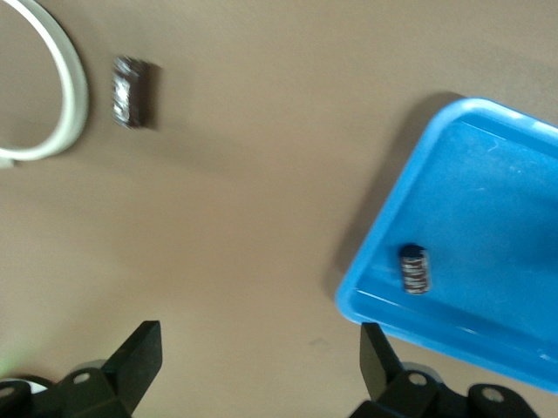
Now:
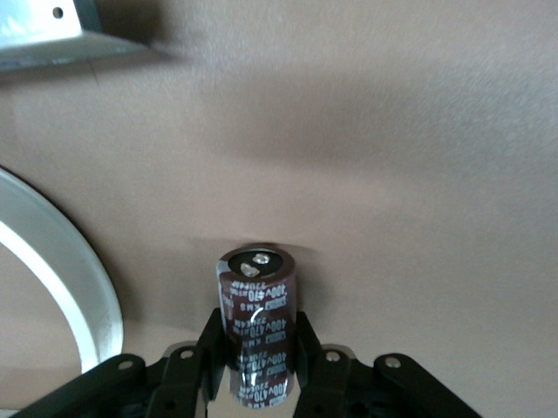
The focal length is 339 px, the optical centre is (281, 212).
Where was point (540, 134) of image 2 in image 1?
[263, 15]
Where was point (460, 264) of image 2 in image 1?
[238, 78]
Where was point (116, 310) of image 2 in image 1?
[85, 86]
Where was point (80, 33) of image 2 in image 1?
out of view
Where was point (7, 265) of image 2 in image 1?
[35, 57]
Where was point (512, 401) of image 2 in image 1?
[271, 162]
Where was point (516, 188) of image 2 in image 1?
[257, 40]
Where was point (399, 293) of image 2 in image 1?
[213, 91]
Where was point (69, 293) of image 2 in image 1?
[64, 61]
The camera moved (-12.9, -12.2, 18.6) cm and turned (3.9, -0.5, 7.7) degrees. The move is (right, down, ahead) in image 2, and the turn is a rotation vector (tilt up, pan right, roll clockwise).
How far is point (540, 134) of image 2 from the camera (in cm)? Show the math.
Same point in image 1: (263, 15)
Lens distortion: small
With the camera's turn undone = (263, 15) rotated by (-3.9, 0.5, -7.7) degrees = (243, 49)
Parallax in x = 243 − 540 = -297 px
Pixels from centre = 243 − 281 = -38 px
Depth = (focal length × move right − pixels from centre × move ahead) ÷ parallax = (339 × (-12.9) − (-38) × 18.6) ÷ (-297) = (-4373.1 − (-706.8)) ÷ (-297) = -3666.3 ÷ (-297) = 12.3 cm
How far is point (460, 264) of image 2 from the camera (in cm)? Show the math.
Same point in image 1: (238, 78)
Lens distortion: small
With the camera's turn undone = (238, 78) rotated by (-3.9, 0.5, -7.7) degrees = (226, 111)
Parallax in x = 226 − 460 = -234 px
Pixels from centre = 226 − 281 = -55 px
Depth = (focal length × move right − pixels from centre × move ahead) ÷ parallax = (339 × (-12.9) − (-55) × 18.6) ÷ (-234) = (-4373.1 − (-1023)) ÷ (-234) = -3350.1 ÷ (-234) = 14.3 cm
